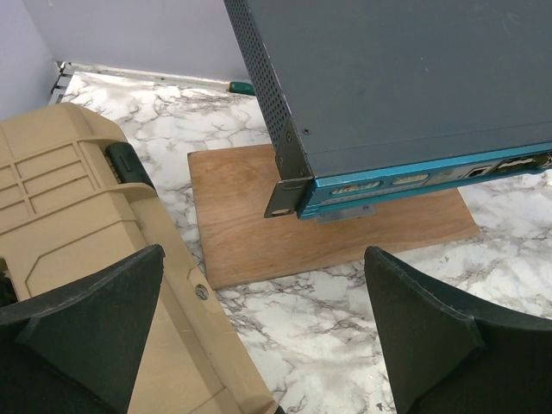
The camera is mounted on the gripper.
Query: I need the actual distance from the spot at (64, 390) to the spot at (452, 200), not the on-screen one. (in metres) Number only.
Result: 0.603
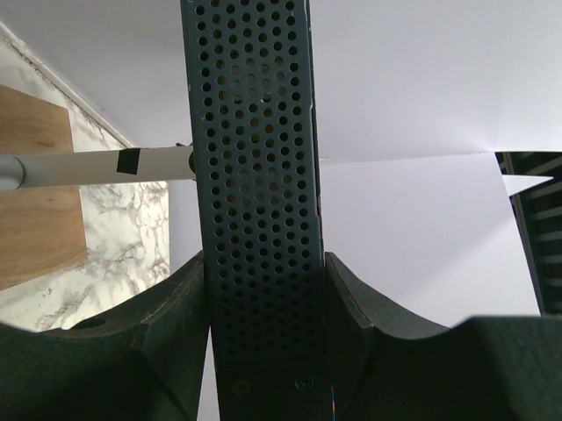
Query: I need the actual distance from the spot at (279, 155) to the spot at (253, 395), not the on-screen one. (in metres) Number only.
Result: 0.088
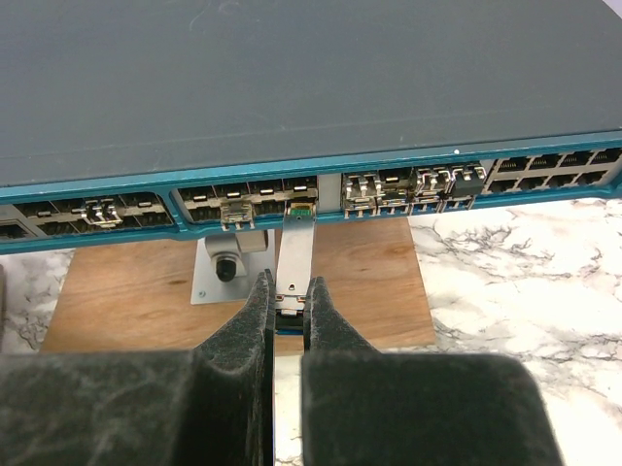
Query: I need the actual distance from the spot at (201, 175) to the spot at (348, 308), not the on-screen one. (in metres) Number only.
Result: 0.310
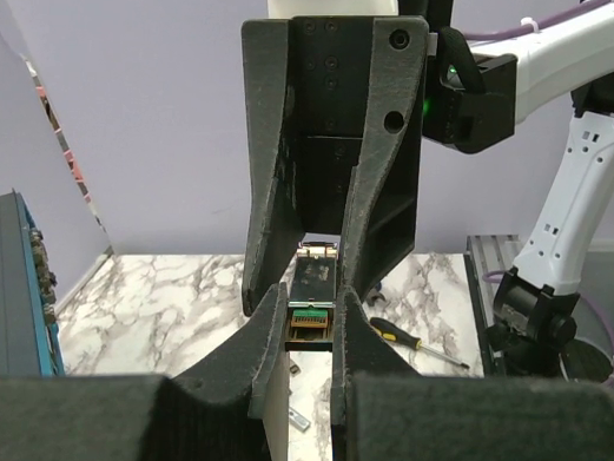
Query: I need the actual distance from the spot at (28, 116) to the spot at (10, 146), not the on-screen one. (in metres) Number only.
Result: 0.070
